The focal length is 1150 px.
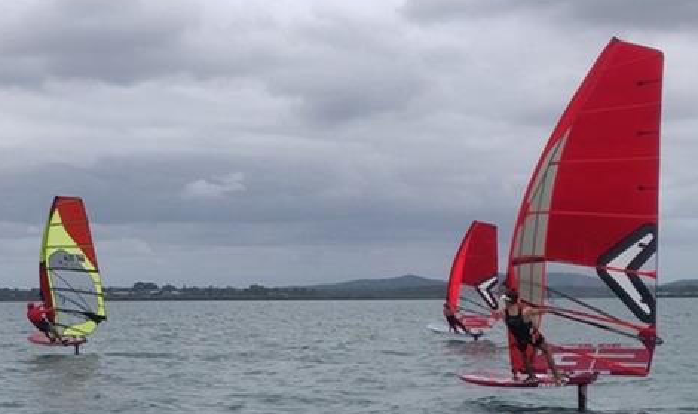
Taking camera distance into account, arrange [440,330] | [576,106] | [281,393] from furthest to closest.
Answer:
[440,330] > [281,393] > [576,106]

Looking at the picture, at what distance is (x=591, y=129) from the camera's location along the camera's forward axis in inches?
778

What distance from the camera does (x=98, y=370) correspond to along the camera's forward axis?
31.8 m

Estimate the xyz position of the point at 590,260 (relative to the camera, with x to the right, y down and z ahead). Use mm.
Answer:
(4236, 939, 20059)

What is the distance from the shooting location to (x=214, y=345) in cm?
4904

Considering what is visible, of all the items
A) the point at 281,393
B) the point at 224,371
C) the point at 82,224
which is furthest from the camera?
the point at 82,224

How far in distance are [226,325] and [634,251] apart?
6178 centimetres

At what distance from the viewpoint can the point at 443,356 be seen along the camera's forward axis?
124ft

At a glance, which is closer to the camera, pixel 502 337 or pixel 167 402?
pixel 167 402

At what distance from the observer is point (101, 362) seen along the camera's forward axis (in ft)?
115

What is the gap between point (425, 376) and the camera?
29.6 m

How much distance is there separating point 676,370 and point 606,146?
44.5ft

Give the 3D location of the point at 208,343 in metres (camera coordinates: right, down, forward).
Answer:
(-6.17, 6.02, 50.51)

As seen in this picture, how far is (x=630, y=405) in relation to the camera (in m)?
21.5

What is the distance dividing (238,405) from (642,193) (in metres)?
8.89

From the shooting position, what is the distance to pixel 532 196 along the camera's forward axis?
20.1 metres

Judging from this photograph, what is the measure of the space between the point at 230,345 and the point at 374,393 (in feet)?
81.4

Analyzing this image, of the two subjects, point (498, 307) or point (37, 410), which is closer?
point (37, 410)

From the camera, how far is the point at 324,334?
62742mm

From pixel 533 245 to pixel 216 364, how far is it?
17716 mm

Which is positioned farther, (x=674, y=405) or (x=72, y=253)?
(x=72, y=253)

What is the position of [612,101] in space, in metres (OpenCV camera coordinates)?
(4.53, -1.81, 19.72)

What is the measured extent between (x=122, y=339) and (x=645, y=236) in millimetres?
37783
